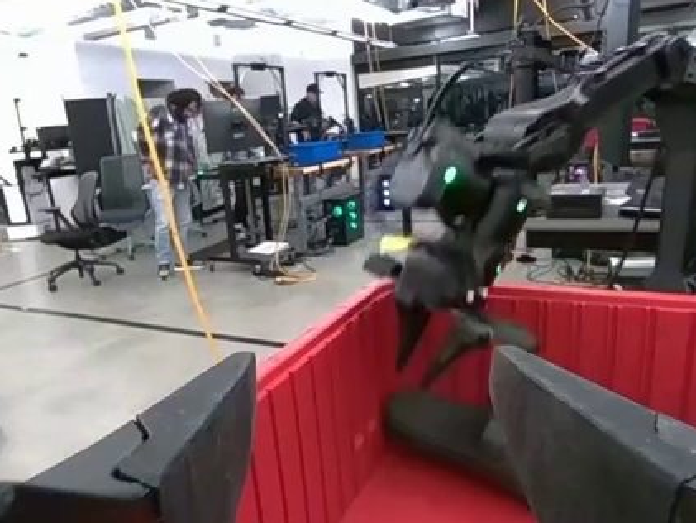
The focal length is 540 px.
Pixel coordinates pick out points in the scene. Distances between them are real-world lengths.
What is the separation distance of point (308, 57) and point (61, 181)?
2796 millimetres

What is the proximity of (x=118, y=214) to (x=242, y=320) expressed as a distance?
181.3 centimetres

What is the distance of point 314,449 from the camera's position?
47.2 cm

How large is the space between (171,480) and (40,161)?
599.7 centimetres

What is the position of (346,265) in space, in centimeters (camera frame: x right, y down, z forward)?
(-2.0, 3.6, 441.5)

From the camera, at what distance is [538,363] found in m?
0.095

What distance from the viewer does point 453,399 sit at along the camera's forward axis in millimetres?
609

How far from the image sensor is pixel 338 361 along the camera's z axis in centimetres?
50.6

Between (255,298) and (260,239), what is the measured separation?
1152 mm

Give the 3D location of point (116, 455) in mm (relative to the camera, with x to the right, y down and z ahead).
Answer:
(-28, 23, 62)

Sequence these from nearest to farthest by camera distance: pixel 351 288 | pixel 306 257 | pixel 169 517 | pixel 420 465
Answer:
pixel 169 517
pixel 420 465
pixel 351 288
pixel 306 257

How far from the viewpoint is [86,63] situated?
5.322 metres

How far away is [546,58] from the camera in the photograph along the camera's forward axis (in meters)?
1.171

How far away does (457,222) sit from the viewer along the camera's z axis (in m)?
0.482

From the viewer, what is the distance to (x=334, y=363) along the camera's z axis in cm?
50.0

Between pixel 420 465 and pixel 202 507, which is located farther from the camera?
pixel 420 465

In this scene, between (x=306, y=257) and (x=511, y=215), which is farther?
(x=306, y=257)

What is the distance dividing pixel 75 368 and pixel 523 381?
3199 mm

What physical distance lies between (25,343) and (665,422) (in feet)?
12.455

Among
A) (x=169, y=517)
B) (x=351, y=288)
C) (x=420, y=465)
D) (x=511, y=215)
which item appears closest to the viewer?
(x=169, y=517)

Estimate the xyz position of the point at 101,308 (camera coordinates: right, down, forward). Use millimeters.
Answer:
(-1779, 340, 3756)

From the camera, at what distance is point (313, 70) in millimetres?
5685

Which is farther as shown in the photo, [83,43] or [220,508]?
[83,43]
